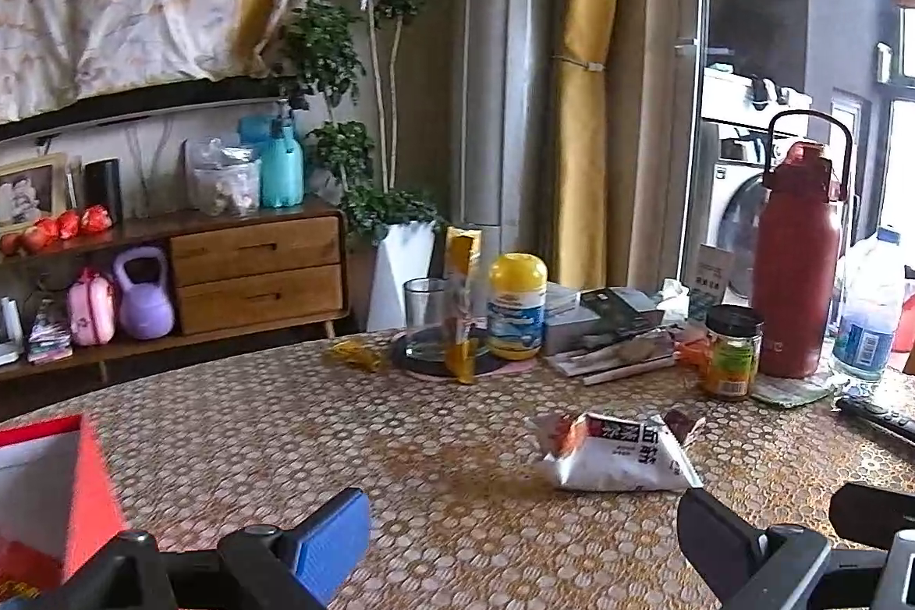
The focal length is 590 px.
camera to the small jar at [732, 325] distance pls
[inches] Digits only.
21.3
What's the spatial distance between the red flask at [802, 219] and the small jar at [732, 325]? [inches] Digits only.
5.9
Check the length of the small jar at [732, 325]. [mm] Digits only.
93
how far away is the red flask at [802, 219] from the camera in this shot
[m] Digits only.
0.561
